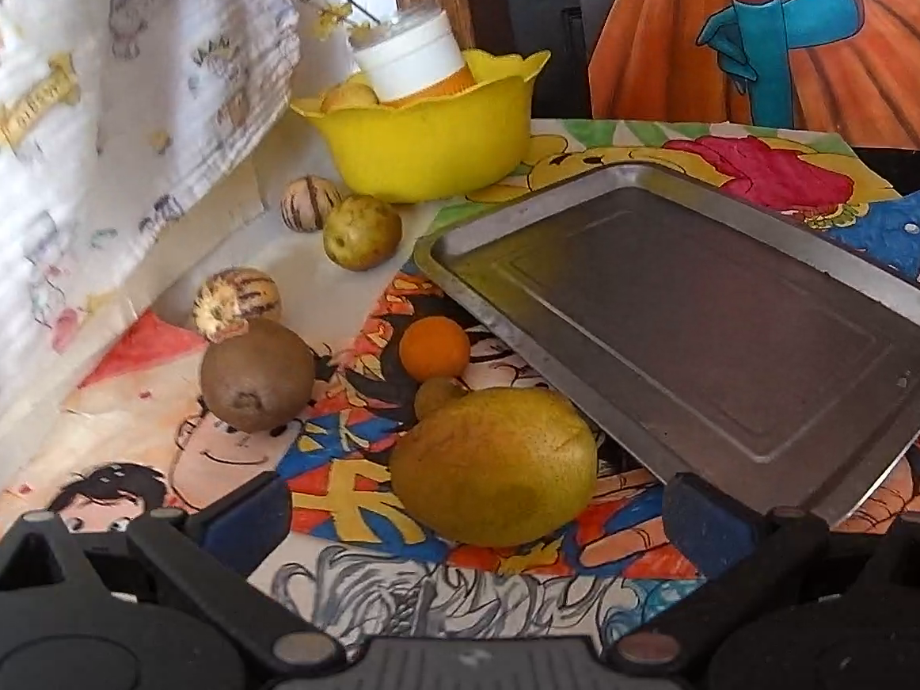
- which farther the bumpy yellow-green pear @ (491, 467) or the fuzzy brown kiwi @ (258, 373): The fuzzy brown kiwi
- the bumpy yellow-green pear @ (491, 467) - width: 7.0 centimeters
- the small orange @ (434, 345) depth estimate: 27.3 centimeters
